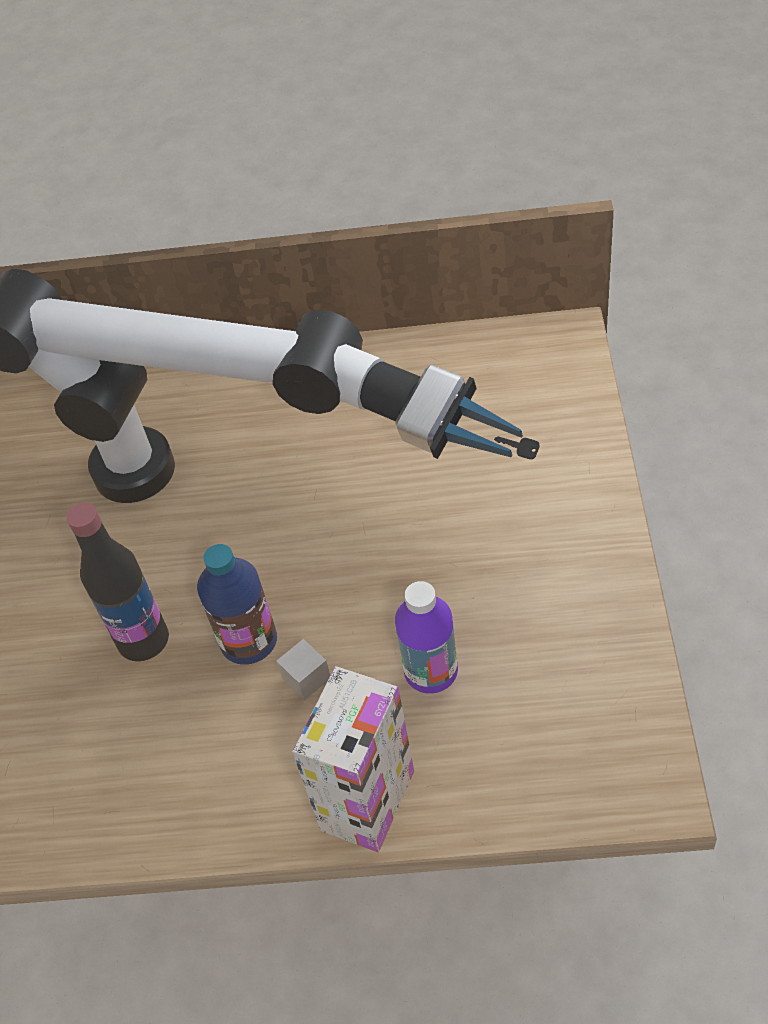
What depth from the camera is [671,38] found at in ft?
10.231

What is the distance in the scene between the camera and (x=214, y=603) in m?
1.245

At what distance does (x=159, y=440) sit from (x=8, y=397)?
267mm

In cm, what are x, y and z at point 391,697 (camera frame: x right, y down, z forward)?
(0.7, 16.7, 108.9)

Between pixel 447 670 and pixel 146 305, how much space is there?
2.165 feet

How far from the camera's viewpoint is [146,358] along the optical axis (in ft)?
4.358

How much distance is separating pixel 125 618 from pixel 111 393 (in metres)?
0.264

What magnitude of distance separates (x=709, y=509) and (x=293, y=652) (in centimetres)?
114.9

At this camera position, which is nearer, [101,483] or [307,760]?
[307,760]

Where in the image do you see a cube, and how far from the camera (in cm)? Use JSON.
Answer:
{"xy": [303, 669], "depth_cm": 127.7}

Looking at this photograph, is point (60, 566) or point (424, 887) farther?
point (424, 887)

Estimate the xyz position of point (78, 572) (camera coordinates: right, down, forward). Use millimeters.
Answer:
(-363, 72, 1435)

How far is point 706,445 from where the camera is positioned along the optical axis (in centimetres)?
228.9

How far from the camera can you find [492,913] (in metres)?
1.791

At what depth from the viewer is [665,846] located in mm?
1171

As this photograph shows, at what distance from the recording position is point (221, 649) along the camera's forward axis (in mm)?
1333

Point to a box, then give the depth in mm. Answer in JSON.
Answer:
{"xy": [355, 758], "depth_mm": 1056}

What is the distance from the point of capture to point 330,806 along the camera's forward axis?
1137 mm

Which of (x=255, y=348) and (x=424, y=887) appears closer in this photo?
(x=255, y=348)
